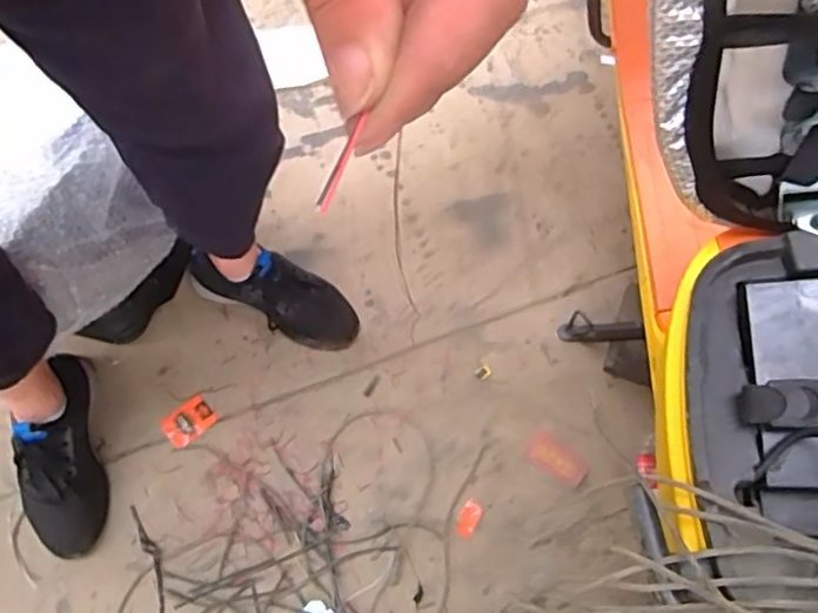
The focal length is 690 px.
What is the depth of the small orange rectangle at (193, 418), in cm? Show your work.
Edges: (167, 438), (210, 405)
Actual size ≈ 7.9 cm
Size in pixels = √((210 − 167)² + (438 − 405)²) = 54 px
Distance = focal length × actual size / size in pixels = 690 × 7.9 / 54 = 100.9 cm
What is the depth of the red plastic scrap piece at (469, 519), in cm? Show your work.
Edges: (476, 502), (459, 536)
Actual size ≈ 5.3 cm
Size in pixels = √((476 − 459)² + (536 − 502)²) = 38 px
Distance = focal length × actual size / size in pixels = 690 × 5.3 / 38 = 96.2 cm
